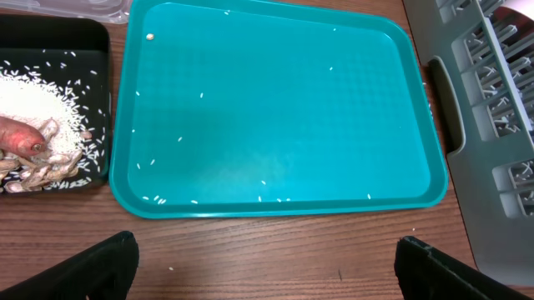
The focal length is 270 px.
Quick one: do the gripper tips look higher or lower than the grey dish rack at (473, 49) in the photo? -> lower
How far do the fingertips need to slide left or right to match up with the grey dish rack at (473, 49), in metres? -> 0.280 right
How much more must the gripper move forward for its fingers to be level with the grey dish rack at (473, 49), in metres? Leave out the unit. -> 0.318
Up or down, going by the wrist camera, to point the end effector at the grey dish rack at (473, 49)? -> up
